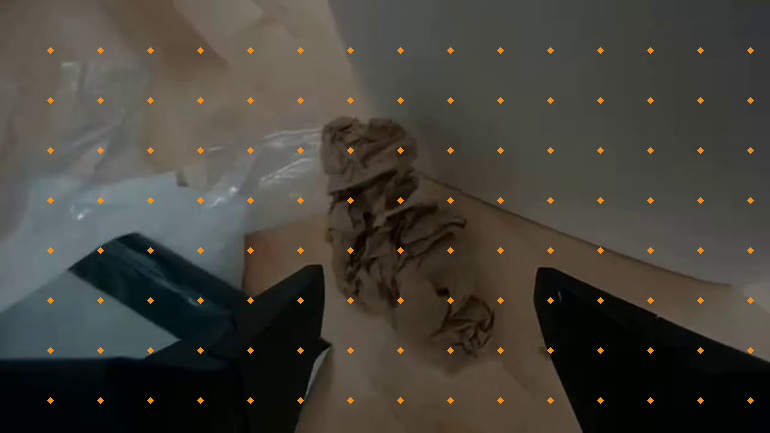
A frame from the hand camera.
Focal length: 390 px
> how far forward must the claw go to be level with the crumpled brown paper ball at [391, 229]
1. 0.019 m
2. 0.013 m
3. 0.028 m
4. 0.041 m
4. 0.041 m
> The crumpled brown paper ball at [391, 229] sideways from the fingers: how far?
Left: 0.011 m
